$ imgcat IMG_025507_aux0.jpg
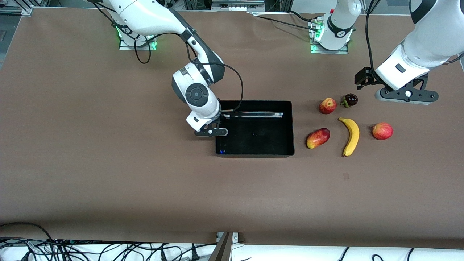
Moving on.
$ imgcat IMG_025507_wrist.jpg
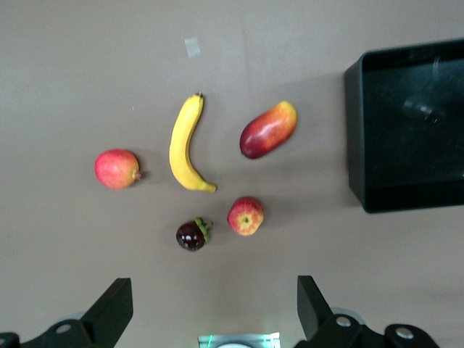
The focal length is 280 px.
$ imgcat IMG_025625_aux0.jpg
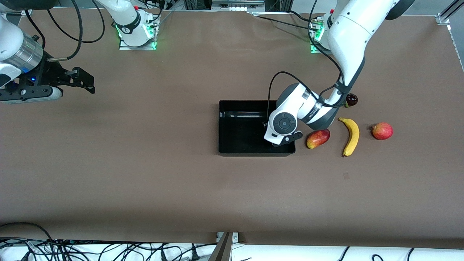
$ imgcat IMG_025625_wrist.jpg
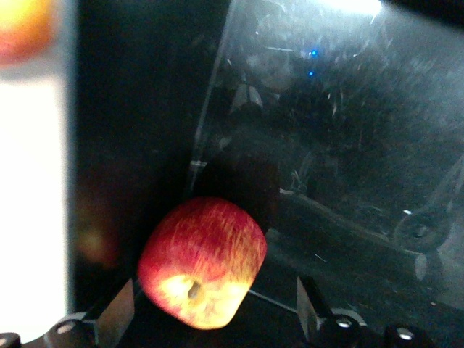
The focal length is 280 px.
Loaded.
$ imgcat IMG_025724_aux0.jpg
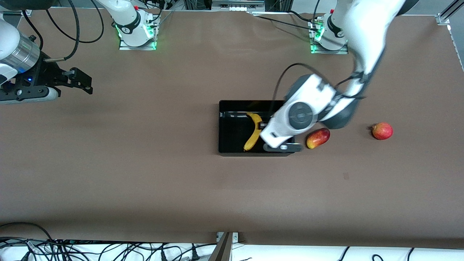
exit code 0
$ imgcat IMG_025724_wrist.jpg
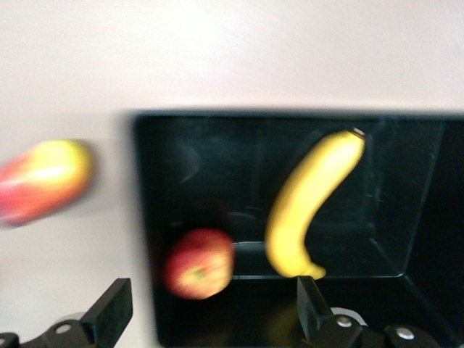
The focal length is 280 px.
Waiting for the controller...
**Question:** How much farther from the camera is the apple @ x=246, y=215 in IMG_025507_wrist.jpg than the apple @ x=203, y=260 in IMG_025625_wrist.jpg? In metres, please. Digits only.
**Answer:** 0.375

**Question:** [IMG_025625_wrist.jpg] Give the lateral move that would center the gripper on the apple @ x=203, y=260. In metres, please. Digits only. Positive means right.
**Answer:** -0.006

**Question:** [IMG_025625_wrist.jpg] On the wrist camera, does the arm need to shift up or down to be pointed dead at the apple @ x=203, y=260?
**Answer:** up

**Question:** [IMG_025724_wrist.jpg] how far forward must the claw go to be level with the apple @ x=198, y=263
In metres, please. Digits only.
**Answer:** 0.132

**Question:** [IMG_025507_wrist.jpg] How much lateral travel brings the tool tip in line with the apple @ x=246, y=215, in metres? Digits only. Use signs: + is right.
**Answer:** 0.032

